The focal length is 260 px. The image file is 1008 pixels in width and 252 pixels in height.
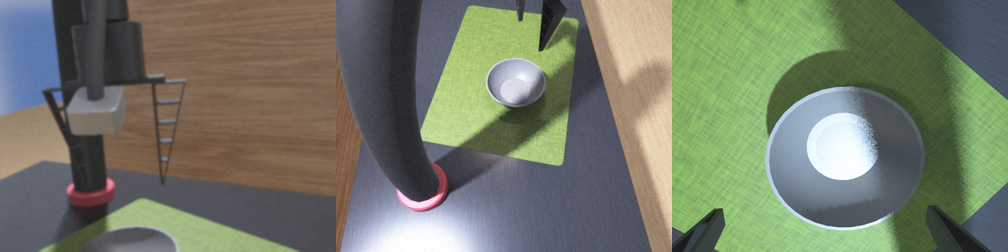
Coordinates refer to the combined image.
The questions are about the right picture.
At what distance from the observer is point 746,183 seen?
25.4cm

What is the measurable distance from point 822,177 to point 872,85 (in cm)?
9.8

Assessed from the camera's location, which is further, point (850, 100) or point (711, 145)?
point (711, 145)

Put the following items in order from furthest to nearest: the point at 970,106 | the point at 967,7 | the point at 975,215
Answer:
the point at 975,215, the point at 970,106, the point at 967,7

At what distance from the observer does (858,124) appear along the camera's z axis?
23.4 cm

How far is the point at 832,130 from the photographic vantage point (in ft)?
0.770

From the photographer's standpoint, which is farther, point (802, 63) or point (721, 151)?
point (721, 151)

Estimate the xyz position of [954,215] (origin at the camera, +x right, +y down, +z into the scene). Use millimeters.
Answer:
(118, 92, 274)

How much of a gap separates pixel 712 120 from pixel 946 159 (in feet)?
0.719

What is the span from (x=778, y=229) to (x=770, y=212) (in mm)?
22

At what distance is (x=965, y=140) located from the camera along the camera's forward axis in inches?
9.71

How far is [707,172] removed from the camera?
0.816 ft

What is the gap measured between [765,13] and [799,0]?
29mm

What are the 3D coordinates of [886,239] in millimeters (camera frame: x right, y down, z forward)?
(49, 121, 281)

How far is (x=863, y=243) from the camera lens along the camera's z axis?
0.282 meters

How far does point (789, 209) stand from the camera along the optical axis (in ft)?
0.721

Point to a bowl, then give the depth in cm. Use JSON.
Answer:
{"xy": [845, 158], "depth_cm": 24.4}

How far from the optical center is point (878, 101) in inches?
7.99
